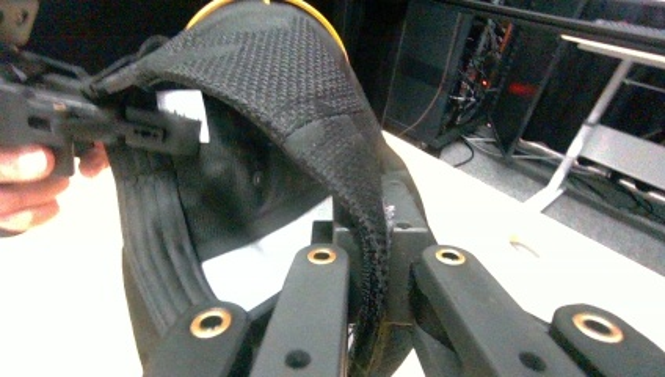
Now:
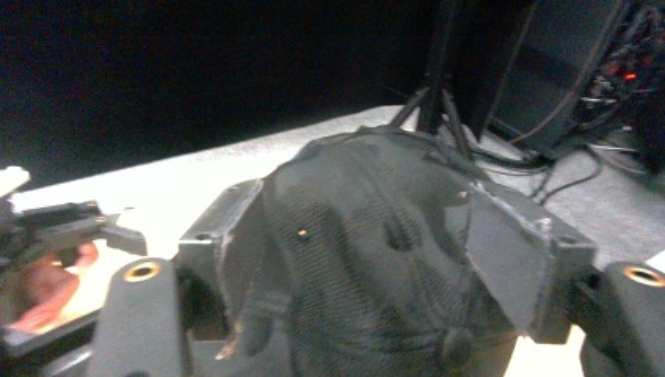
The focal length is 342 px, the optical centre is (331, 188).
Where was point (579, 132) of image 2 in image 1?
[454, 126]
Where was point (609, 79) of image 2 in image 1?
[470, 84]
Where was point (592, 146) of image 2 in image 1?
[465, 139]
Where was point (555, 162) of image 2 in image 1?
[441, 151]
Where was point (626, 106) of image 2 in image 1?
[484, 105]
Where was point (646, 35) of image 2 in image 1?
[489, 50]
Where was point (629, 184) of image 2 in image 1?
[494, 164]
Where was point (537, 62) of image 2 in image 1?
[414, 66]
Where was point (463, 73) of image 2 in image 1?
[359, 77]
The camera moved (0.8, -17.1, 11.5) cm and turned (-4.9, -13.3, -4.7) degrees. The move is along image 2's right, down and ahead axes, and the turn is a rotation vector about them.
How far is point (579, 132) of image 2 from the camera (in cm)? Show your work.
In image 1: (454, 126)
Lens distortion: small
Corrected for the turn = (454, 126) rotated by (4.9, 13.3, 4.7) degrees = (564, 101)
Shift in y = 101 - 132 = -31 px
Pixels from centre = 101 - 188 = -87 px
Depth = (focal length * move down - pixels from centre * move ahead) / shift = (342 * (-17.1) - (-87) * 11.5) / (-31) = (-5848.2 - (-1000.5)) / (-31) = -4847.7 / (-31) = 156.4 cm
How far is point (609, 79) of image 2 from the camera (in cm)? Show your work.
In image 1: (470, 84)
Lens distortion: small
Corrected for the turn = (470, 84) rotated by (4.9, 13.3, 4.7) degrees = (592, 51)
Shift in y = 51 - 79 = -28 px
Pixels from centre = 51 - 188 = -137 px
Depth = (focal length * move down - pixels from centre * move ahead) / shift = (342 * (-17.1) - (-137) * 11.5) / (-28) = (-5848.2 - (-1575.5)) / (-28) = -4272.7 / (-28) = 152.6 cm
